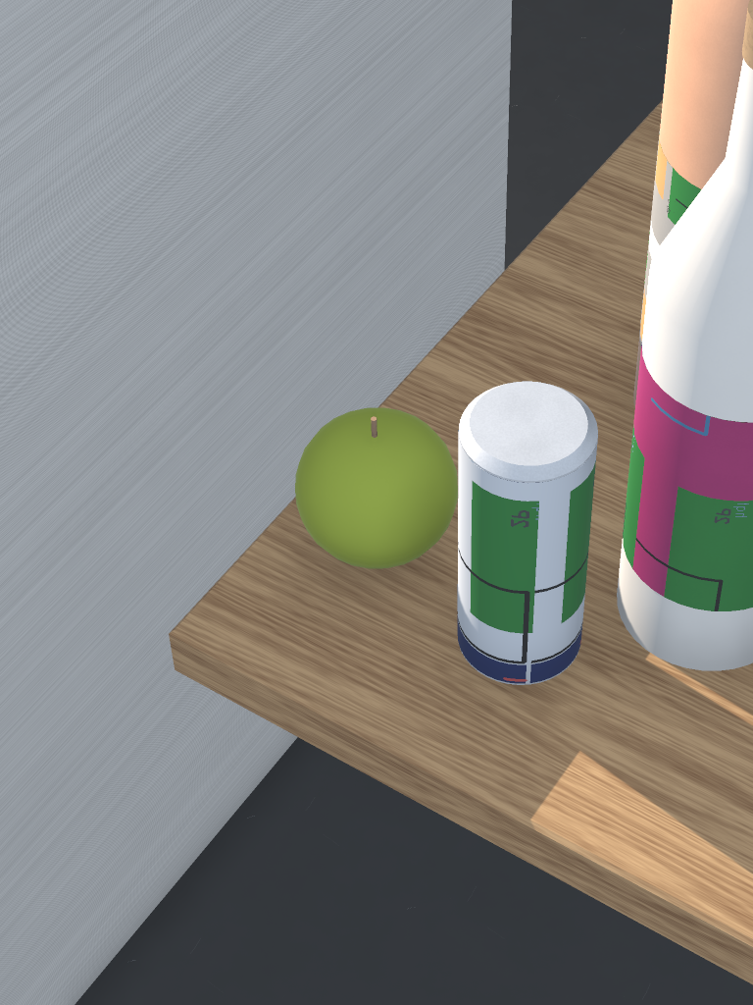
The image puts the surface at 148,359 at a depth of 1.3 metres.
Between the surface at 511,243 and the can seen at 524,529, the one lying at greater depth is the surface at 511,243.
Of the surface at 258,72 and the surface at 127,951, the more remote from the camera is the surface at 127,951.
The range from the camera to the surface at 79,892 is 1.5 metres.
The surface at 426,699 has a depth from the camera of 0.8 metres.
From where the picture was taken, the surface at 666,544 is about 0.8 metres away.
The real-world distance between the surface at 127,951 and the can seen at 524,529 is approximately 1.0 metres.
